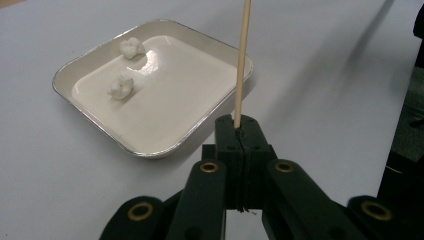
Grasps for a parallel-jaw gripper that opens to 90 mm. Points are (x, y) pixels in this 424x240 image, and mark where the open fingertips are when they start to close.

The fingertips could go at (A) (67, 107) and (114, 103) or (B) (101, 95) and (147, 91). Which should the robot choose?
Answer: B

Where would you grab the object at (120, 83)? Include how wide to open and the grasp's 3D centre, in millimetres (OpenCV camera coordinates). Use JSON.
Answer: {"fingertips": [[92, 99], [155, 87]], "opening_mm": 59, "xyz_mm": [-84, -26, 208]}

